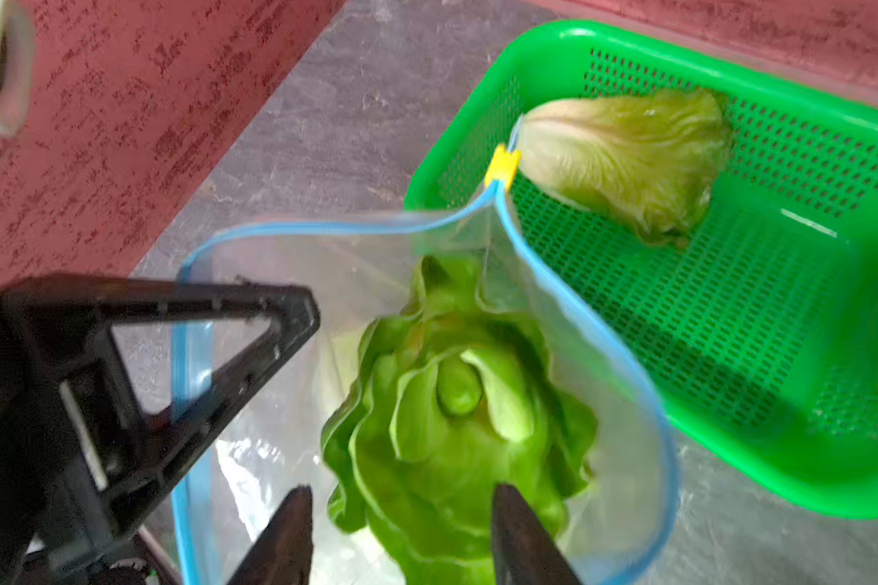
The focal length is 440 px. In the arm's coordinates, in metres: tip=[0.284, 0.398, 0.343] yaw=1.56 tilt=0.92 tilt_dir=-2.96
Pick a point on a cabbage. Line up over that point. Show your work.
Cabbage: at (628, 157)
Where the gripper would land: (452, 502)
Error right in the picture ≈ 0.135 m
Error up in the picture ≈ 0.232 m
Picture right, in the arm's axes = (cos(yaw), sin(yaw)) = (cos(1.56), sin(1.56)) = (0.011, 1.000)
Picture up, in the arm's axes = (-sin(yaw), cos(yaw)) = (-1.000, 0.011)
Move = error right × picture right + error up × picture up = 0.135 × (0.011, 1.000) + 0.232 × (-1.000, 0.011) = (-0.231, 0.138) m
Target = tip + move = (0.284, 0.398) + (-0.231, 0.138) = (0.053, 0.536) m
Length of the move = √((-0.231)² + 0.138²) = 0.269 m
Already lined up (within 0.02 m)? 0.269 ≥ 0.02, so no
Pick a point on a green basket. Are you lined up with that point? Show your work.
Green basket: at (813, 335)
Where the gripper would land: (452, 502)
Error right in the picture ≈ 0.271 m
Error up in the picture ≈ 0.112 m
Picture right, in the arm's axes = (cos(yaw), sin(yaw)) = (cos(1.56), sin(1.56)) = (0.011, 1.000)
Picture up, in the arm's axes = (-sin(yaw), cos(yaw)) = (-1.000, 0.011)
Move = error right × picture right + error up × picture up = 0.271 × (0.011, 1.000) + 0.112 × (-1.000, 0.011) = (-0.109, 0.272) m
Target = tip + move = (0.284, 0.398) + (-0.109, 0.272) = (0.175, 0.670) m
Length of the move = √((-0.109)² + 0.272²) = 0.293 m
Lined up (within 0.02 m)? 0.293 ≥ 0.02, so no
